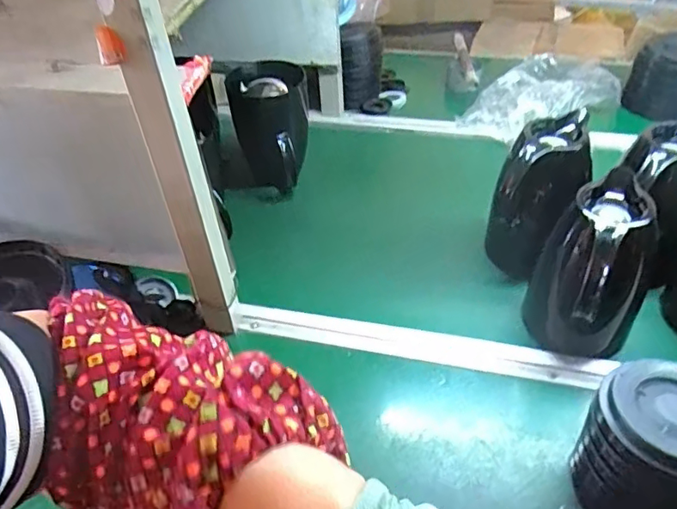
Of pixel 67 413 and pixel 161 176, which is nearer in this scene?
pixel 67 413

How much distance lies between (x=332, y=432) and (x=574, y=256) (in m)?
0.461

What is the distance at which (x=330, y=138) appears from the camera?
3.590 feet

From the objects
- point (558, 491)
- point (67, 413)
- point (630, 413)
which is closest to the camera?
point (67, 413)

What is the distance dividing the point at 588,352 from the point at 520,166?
245mm

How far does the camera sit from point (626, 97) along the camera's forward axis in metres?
1.128

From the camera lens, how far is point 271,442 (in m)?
0.247

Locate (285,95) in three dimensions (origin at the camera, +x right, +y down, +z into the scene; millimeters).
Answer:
(-83, -250, 864)

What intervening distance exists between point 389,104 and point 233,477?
1043 mm

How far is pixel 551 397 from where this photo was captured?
0.641 m

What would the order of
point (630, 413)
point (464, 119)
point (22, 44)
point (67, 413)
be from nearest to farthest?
point (67, 413) < point (630, 413) < point (22, 44) < point (464, 119)

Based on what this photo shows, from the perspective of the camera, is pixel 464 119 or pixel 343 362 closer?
pixel 343 362

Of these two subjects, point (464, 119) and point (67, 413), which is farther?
point (464, 119)

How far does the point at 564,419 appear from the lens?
61.8cm

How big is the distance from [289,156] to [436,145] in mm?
307

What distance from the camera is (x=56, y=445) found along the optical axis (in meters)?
0.274

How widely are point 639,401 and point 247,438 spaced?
412 millimetres

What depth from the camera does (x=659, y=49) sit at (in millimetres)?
1060

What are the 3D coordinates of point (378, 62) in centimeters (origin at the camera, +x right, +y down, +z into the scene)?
(8.6, -41.1, 118.1)

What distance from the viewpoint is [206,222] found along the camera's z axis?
0.682 m

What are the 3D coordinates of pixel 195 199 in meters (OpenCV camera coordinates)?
(-0.170, -0.066, 0.657)

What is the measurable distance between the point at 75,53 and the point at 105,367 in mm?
464

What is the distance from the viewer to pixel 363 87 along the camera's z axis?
3.877 feet
